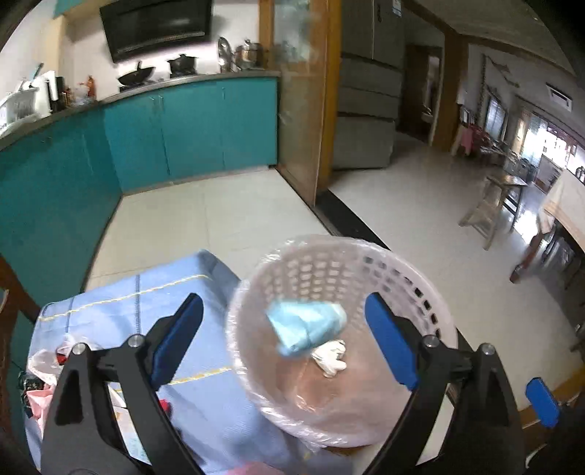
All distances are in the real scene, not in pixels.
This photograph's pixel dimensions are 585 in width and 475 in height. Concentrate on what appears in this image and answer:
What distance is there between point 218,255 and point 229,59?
1.444m

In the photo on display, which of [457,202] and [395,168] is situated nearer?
[457,202]

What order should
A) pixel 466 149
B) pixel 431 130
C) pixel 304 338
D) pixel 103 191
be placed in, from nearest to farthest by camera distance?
pixel 304 338 → pixel 103 191 → pixel 466 149 → pixel 431 130

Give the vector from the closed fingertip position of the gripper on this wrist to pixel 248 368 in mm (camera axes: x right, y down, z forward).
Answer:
(-33, 92, 56)

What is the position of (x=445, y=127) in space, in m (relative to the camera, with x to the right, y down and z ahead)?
(2.810, -1.880, 2.816)

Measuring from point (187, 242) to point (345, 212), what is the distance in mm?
897

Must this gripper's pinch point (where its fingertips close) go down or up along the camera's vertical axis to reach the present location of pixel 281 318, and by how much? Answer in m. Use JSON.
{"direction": "down", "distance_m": 0.036}

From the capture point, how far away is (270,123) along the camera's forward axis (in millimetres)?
1524

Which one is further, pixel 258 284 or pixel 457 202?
pixel 457 202

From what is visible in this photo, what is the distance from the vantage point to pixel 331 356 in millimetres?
389

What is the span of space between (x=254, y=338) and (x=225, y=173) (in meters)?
1.584

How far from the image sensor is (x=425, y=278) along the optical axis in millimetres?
273

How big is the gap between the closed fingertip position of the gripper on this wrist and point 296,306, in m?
0.071

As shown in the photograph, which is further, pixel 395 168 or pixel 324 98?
pixel 395 168

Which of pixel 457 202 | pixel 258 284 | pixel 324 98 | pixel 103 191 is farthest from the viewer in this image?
pixel 457 202

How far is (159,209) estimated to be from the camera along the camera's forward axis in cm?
129.5

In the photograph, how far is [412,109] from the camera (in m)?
3.183

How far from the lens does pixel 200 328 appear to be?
0.265 m

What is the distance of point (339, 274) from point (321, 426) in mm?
245

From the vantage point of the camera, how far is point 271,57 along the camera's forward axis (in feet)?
4.529

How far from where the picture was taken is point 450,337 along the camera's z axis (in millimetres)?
200

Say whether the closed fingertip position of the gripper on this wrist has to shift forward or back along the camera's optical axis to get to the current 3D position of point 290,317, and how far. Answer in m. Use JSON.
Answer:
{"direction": "forward", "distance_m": 0.054}

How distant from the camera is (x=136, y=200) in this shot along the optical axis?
4.515 feet

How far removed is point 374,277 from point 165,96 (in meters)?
1.575

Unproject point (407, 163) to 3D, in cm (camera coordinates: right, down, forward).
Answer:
(138.2, -80.8, 214.9)

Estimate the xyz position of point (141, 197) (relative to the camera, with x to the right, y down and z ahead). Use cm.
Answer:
(-105.4, -28.8, 141.4)

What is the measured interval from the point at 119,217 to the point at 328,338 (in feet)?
5.093
